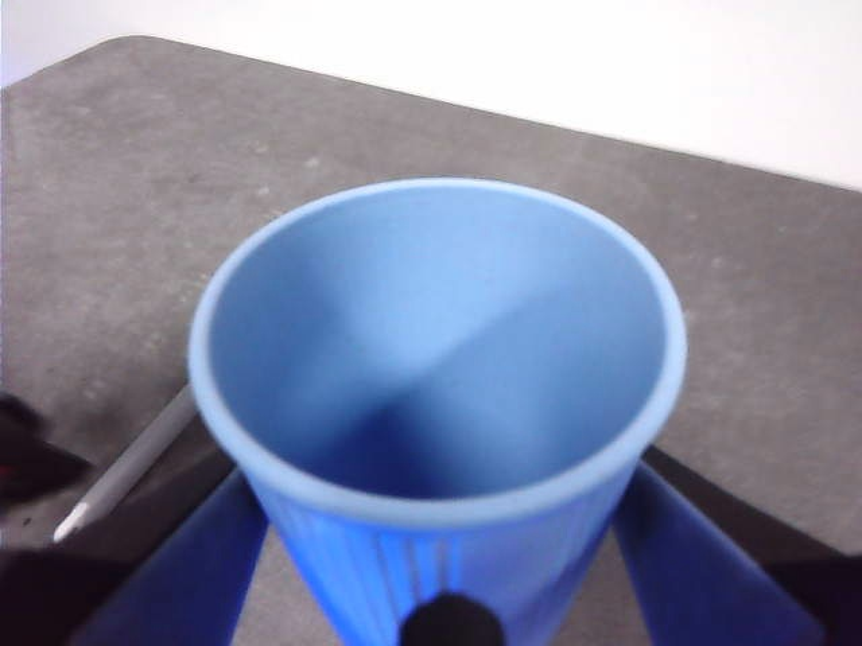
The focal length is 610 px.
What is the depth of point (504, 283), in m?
0.126
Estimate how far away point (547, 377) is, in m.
0.129
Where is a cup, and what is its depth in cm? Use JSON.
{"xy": [438, 390], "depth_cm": 14.6}
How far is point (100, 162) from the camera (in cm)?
63.9
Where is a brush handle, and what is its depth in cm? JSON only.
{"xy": [128, 464], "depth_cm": 38.3}
